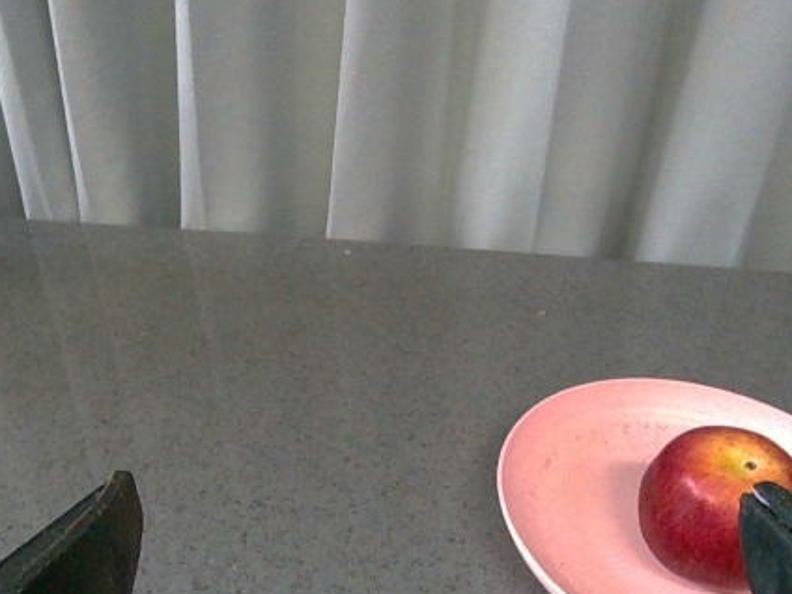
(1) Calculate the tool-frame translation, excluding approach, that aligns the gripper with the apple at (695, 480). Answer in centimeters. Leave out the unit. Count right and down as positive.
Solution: 15.2, 16.8
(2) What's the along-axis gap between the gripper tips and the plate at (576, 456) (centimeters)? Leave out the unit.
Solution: 29.1
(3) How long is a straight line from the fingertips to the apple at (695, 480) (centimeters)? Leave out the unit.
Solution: 30.4
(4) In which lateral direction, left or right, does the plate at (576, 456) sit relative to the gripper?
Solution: right
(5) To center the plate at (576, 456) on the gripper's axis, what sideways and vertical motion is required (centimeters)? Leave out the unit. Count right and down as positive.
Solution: 12.4, 22.3
